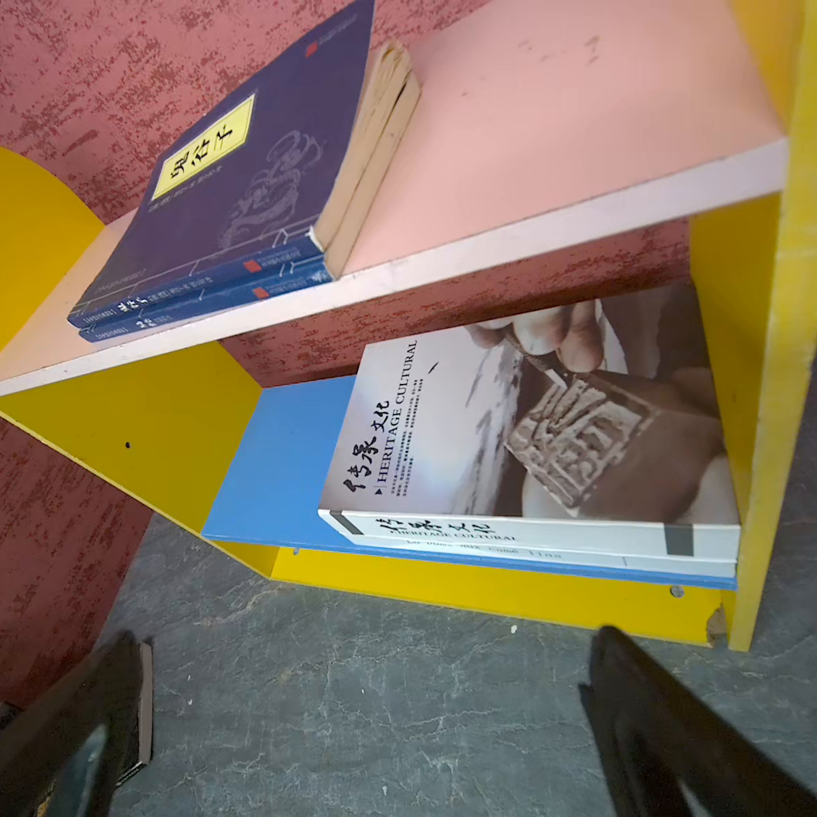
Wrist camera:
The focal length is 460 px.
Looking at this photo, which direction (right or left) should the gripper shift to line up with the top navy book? left
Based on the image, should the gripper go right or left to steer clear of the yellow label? right
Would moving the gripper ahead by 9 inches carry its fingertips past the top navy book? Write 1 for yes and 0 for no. 1
